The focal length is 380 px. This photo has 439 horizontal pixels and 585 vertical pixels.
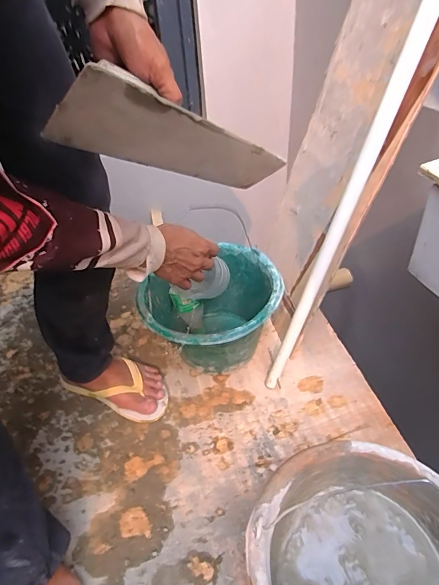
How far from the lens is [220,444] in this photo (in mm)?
661

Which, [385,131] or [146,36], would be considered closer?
[146,36]

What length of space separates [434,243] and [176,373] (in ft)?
1.73

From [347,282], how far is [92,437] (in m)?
0.84

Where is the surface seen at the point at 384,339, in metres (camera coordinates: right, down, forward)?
(0.453, 0.130, 1.060)

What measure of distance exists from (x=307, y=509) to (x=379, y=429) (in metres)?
0.26

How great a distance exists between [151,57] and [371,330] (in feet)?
3.03

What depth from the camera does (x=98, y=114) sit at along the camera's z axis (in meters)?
0.38

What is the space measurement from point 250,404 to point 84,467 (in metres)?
0.31

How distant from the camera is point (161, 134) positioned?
42.1 cm

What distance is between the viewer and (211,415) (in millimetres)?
707

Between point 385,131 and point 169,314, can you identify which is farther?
point 169,314

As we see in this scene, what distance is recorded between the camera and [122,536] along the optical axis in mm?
551

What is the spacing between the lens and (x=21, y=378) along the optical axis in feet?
2.64

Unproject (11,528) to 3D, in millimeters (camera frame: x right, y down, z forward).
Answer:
(-238, 271, 422)

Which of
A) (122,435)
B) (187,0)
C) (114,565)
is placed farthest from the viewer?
(187,0)

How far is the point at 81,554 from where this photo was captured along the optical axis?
0.53 m

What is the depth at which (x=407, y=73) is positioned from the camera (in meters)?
0.44

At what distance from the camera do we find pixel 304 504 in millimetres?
470

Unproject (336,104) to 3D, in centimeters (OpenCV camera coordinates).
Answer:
(19.3, -30.9, 64.9)

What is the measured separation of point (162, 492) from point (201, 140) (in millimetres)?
523

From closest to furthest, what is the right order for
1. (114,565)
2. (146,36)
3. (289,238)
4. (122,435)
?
(146,36), (114,565), (122,435), (289,238)

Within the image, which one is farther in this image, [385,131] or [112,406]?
[112,406]
